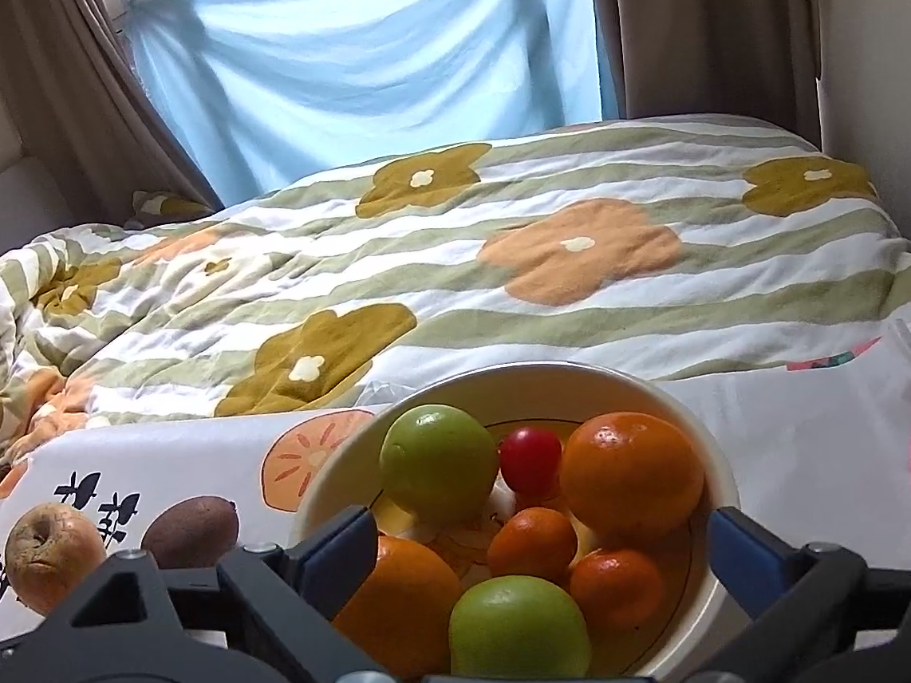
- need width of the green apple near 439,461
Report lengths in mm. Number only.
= 56
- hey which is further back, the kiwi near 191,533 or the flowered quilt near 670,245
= flowered quilt
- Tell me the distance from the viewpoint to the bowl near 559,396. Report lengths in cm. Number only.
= 32.1
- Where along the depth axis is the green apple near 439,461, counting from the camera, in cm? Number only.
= 26.6
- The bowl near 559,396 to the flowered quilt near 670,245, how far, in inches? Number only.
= 22.3
